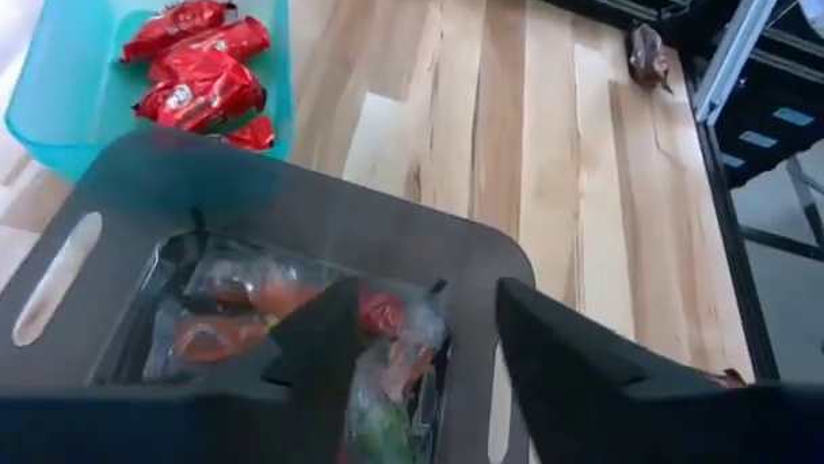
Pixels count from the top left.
Estimate the sideways and vertical offset of the red sweet at pixel (195, 15) from the gripper's line of sight.
A) 6 inches to the left and 3 inches up
B) 6 inches to the right and 3 inches down
C) 6 inches to the left and 3 inches down
D) 6 inches to the right and 3 inches up
A
